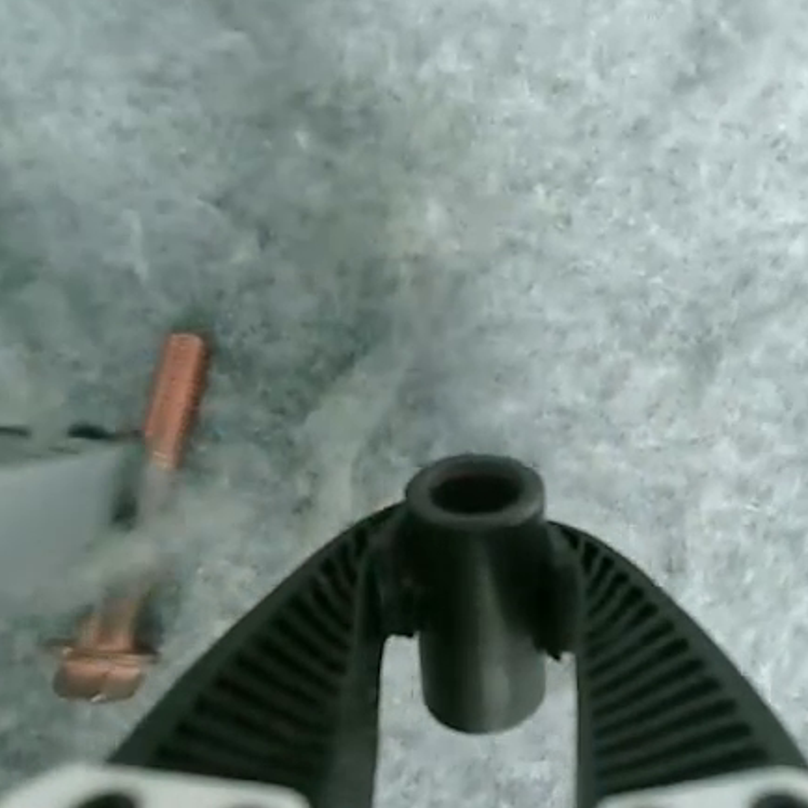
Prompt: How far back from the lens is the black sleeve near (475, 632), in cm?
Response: Close to 11.4 cm.

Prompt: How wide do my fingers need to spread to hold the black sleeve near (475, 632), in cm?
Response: About 2.6 cm, judging by the image.

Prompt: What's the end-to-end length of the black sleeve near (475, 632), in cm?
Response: 4.0 cm or so.

